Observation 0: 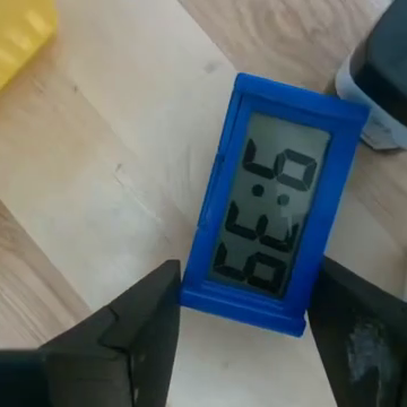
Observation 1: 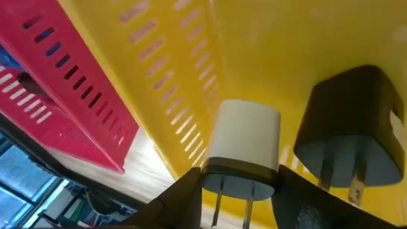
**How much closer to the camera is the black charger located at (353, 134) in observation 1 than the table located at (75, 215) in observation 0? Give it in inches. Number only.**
1.5

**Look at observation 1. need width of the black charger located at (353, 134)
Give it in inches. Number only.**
1.9

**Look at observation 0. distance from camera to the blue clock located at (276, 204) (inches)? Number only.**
3.8

